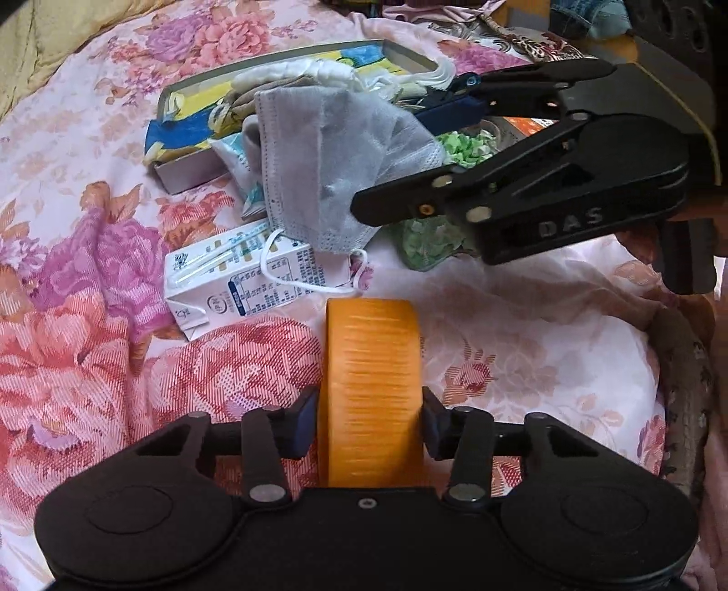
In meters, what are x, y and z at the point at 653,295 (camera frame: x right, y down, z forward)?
(0.244, -0.016, 0.215)

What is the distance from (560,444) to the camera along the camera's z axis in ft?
0.262

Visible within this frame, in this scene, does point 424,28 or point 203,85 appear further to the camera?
point 424,28

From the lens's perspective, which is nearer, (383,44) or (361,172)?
(361,172)

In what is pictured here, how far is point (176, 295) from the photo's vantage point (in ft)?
0.544

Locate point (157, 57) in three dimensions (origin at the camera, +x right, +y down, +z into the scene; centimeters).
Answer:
(-34.8, -42.3, 35.7)

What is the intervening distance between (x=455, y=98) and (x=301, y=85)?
14.2 centimetres

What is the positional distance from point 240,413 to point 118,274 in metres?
0.140

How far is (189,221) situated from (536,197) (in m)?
0.244

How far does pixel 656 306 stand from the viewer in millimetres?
209

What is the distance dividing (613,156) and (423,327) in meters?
0.134

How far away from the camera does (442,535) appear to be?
4.9cm

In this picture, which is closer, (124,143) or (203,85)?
(124,143)

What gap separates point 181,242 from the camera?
8.83 inches

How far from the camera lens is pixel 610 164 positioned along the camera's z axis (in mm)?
76

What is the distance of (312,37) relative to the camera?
0.453m

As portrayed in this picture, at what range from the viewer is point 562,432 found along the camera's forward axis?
0.081m

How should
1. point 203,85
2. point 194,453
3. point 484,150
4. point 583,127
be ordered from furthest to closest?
point 203,85 > point 484,150 > point 583,127 > point 194,453

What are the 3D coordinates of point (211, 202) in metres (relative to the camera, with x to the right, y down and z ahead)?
(-0.130, -0.092, 0.250)

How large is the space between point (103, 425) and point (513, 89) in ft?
0.857

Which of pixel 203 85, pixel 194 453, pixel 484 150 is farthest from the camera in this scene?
pixel 203 85

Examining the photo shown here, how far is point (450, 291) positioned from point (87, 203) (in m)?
0.285

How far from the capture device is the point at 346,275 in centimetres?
21.2
